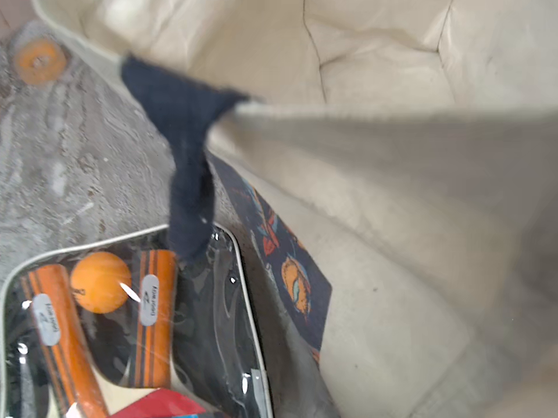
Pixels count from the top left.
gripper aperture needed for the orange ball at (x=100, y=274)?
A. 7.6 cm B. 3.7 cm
B
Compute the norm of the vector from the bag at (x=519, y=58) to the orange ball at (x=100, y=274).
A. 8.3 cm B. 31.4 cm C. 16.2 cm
B
